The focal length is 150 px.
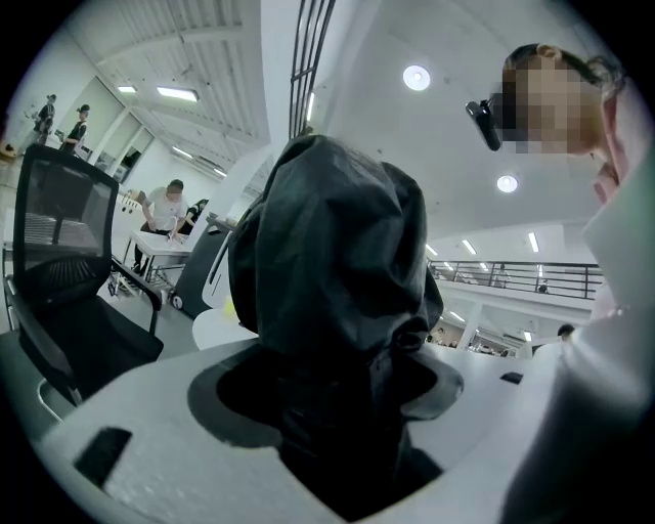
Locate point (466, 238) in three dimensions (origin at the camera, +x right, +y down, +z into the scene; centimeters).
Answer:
(659.0, -103.1, 585.1)

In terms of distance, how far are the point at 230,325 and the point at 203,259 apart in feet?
3.557

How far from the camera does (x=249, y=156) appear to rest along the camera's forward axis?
5.935 ft

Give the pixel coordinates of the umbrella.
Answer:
(334, 267)

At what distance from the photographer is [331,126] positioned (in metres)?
4.106

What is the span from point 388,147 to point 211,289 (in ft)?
20.049

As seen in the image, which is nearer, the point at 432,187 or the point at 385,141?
the point at 385,141

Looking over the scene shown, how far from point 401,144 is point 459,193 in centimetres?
270.2

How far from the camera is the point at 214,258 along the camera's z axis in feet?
4.328

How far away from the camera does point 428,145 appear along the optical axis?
11.482 feet

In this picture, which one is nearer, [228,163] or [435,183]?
[228,163]

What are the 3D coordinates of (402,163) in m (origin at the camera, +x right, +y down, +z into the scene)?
(2.702, -3.507, 4.688)

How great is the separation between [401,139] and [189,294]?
613.7 cm

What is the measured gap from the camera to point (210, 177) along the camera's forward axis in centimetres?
449.9

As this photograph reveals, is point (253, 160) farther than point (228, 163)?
No

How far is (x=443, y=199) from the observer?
4989 mm

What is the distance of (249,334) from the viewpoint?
627 mm

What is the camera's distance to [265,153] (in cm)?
192.1
